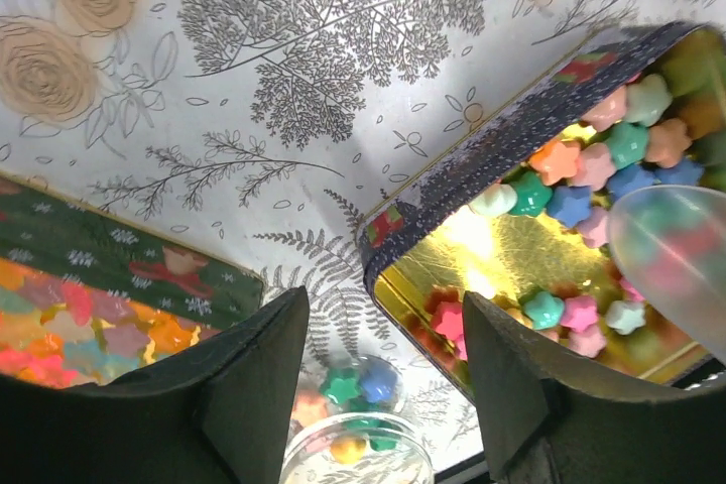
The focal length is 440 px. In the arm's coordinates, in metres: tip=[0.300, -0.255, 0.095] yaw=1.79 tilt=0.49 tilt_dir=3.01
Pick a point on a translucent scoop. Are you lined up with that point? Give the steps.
Translucent scoop: at (718, 264)
Going straight down, the gripper lands at: (355, 218)
Gap right in the picture ~ 0.127 m
Gap up in the picture ~ 0.005 m (as if seen from straight overhead; perspective puts the point's pixel below the landing spot)
Picture right, in the arm's axes = (cos(yaw), sin(yaw)) = (cos(1.79), sin(1.79)) = (-0.217, 0.976)
Picture up, in the arm's axes = (-sin(yaw), cos(yaw)) = (-0.976, -0.217)
Move = gap right * picture right + gap up * picture up = 0.127 * (-0.217, 0.976) + 0.005 * (-0.976, -0.217) = (-0.032, 0.123) m
Target = tip + move = (0.300, -0.255) + (-0.032, 0.123) = (0.268, -0.132) m
Length of the move = sqrt((-0.032)**2 + 0.123**2) = 0.127 m
Lined up (within 0.02 m)? 0.127 >= 0.02, so no
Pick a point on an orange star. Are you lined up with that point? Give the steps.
Orange star: at (671, 141)
Going straight down, the gripper lands at: (355, 218)
Gap right in the picture ~ 0.155 m
Gap up in the picture ~ 0.039 m
Picture right, in the arm's axes = (cos(yaw), sin(yaw)) = (cos(1.79), sin(1.79)) = (-0.217, 0.976)
Picture up, in the arm's axes = (-sin(yaw), cos(yaw)) = (-0.976, -0.217)
Move = gap right * picture right + gap up * picture up = 0.155 * (-0.217, 0.976) + 0.039 * (-0.976, -0.217) = (-0.072, 0.143) m
Target = tip + move = (0.300, -0.255) + (-0.072, 0.143) = (0.228, -0.112) m
Length of the move = sqrt((-0.072)**2 + 0.143**2) = 0.160 m
Lined up (within 0.02 m)? 0.160 >= 0.02, so no
